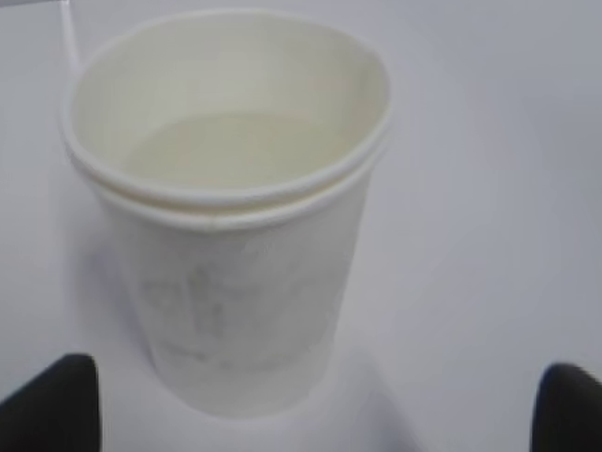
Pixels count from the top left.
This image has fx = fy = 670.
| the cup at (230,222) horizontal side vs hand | Left. |
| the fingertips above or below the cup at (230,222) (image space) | Below. |
